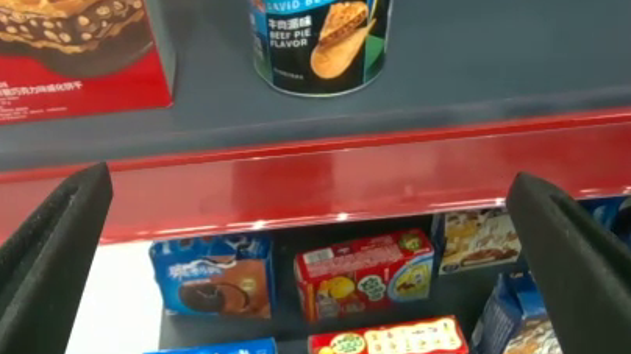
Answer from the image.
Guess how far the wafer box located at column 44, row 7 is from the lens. 8 inches
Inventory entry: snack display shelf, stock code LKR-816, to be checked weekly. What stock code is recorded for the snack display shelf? LKR-816
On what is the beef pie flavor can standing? On the upper grey shelf
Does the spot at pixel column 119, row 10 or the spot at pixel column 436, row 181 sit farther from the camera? the spot at pixel column 436, row 181
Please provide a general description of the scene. The photo shows two levels of a dark grey shelf with a glossy red front edge. A can and a large red box are on the upper level, while several small blue and red food packages are on the lower level. Two dark gripper fingers extend into view from the left and right sides.
